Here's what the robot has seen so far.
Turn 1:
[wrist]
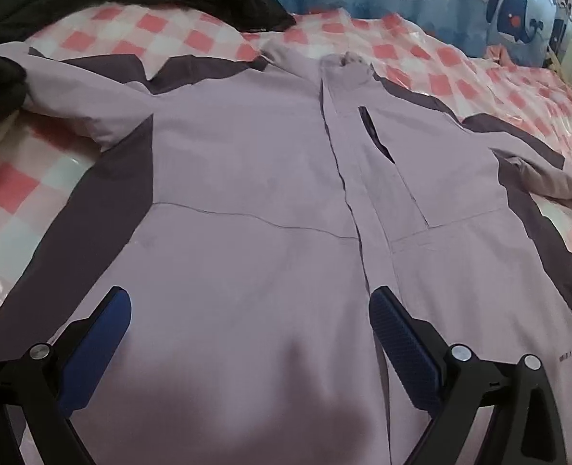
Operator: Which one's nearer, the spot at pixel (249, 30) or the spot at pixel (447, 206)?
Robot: The spot at pixel (447, 206)
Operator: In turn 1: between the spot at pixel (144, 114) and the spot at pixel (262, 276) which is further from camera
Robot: The spot at pixel (144, 114)
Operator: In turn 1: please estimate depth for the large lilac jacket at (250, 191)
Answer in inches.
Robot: 10.5 inches
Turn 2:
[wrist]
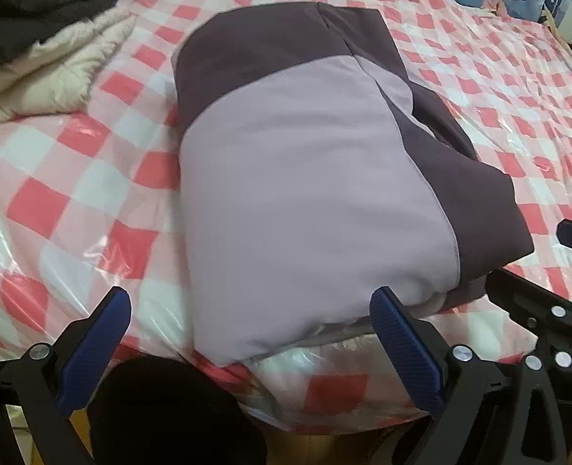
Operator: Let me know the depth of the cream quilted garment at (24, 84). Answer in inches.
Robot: 8.3 inches
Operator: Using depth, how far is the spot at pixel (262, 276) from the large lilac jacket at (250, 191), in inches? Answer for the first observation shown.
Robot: 3.5 inches
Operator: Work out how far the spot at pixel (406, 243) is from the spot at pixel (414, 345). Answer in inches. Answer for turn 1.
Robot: 6.8 inches
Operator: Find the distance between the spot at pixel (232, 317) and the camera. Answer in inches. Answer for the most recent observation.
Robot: 6.7 inches
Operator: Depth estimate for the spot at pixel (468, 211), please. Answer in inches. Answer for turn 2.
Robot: 6.4 inches
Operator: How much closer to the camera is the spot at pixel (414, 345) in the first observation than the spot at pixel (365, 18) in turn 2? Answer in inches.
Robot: 6.6 inches
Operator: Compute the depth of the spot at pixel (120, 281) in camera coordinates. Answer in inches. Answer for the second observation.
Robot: 9.4 inches
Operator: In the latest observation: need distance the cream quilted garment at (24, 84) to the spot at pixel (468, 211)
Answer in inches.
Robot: 17.4 inches
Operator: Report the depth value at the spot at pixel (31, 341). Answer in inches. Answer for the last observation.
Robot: 8.0 inches
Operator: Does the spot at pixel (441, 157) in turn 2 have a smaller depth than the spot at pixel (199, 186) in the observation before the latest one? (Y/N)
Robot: Y
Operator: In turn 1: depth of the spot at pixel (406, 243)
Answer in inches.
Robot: 9.4 inches
